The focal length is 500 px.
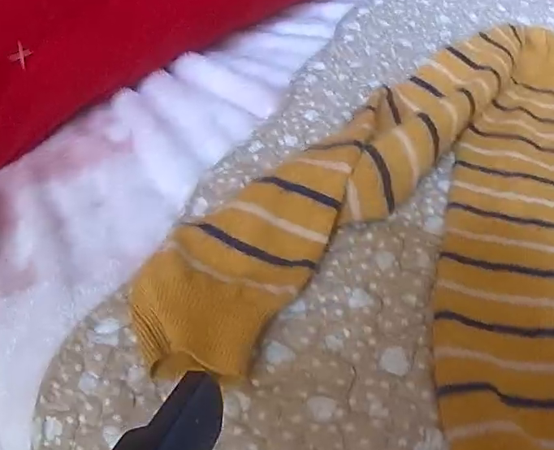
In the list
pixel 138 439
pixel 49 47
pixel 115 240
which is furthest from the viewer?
pixel 49 47

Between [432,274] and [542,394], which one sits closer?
[542,394]

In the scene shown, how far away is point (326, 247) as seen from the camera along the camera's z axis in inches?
10.95

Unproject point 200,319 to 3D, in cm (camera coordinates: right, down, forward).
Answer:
(-3.7, 4.3, 22.9)

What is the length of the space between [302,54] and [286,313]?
263 mm

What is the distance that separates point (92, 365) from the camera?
0.778 ft

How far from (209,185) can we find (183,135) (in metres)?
0.067

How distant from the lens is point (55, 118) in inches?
15.22

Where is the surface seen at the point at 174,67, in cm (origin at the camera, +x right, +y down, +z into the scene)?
(-9.6, -13.8, 42.5)

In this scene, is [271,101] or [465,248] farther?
[271,101]

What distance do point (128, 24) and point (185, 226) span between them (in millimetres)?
218

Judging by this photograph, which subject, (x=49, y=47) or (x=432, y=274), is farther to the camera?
(x=49, y=47)

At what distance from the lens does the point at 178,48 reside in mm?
429

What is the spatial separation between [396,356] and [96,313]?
16.0cm

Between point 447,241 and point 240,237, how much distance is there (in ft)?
0.379

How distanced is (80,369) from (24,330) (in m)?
0.051

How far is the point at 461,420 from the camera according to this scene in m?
0.200

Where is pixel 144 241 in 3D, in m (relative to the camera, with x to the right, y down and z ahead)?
(-0.082, 0.010, 0.299)

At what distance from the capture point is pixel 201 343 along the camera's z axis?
220mm

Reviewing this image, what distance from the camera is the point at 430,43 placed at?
0.426 meters

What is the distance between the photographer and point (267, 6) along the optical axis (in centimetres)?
46.9

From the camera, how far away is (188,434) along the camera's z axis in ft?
0.310

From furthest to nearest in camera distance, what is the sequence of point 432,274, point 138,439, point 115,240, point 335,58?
point 335,58 → point 115,240 → point 432,274 → point 138,439
